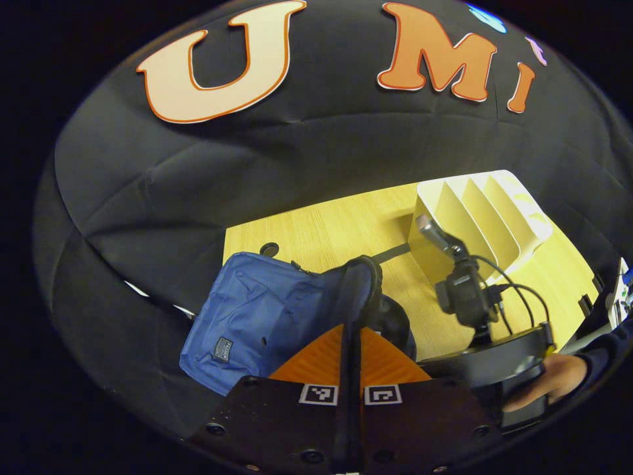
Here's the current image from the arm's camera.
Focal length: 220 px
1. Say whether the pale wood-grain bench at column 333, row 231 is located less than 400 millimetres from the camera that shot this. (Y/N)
N
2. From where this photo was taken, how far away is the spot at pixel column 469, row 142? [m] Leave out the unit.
0.495
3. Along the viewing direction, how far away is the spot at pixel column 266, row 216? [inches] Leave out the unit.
26.5
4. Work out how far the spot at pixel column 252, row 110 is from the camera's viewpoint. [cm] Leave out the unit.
33.5
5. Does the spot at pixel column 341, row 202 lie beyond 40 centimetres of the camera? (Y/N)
Y
